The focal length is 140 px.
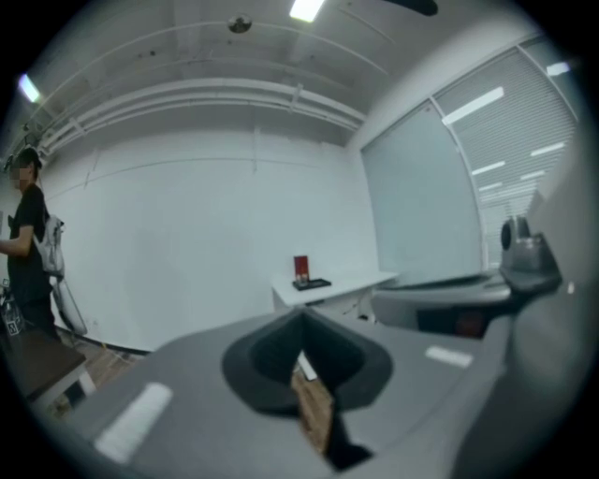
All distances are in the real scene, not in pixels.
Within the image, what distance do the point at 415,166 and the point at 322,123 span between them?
5.160ft

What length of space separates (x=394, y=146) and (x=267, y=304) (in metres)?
2.131

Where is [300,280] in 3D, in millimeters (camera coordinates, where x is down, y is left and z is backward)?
(336, -4, -1140)

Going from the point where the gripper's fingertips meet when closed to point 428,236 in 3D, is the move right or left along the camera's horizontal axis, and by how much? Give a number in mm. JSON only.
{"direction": "right", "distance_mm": 1116}

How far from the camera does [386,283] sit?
142.7cm

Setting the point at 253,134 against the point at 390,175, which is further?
the point at 253,134

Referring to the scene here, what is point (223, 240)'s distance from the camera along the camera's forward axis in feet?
4.055

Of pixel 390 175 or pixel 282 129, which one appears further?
pixel 282 129

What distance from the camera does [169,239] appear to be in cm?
104.6

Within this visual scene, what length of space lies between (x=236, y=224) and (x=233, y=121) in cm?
135.3

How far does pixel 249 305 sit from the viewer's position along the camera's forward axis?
49.70 inches

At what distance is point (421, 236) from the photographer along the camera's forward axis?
1052 millimetres

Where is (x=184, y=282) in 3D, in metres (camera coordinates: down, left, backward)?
(0.395, 1.074, -1.067)

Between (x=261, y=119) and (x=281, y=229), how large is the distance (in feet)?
4.972

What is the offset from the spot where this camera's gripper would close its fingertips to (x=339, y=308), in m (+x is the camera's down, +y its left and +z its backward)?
(0.751, -0.445, -1.414)

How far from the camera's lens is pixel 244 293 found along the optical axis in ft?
4.130

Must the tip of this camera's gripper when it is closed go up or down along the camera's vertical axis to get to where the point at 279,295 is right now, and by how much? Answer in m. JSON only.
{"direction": "down", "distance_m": 0.358}

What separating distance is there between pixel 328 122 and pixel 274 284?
2.521 metres

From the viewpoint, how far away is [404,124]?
0.998m

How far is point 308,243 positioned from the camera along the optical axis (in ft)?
5.068

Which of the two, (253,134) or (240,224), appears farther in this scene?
(253,134)

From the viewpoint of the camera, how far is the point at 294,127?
164.3cm

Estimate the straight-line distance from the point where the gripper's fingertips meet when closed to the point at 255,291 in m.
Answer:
1.347

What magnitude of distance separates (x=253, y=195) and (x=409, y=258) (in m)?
1.689

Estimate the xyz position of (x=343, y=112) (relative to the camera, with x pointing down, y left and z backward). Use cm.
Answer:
(-168.6, -56.3, -145.1)
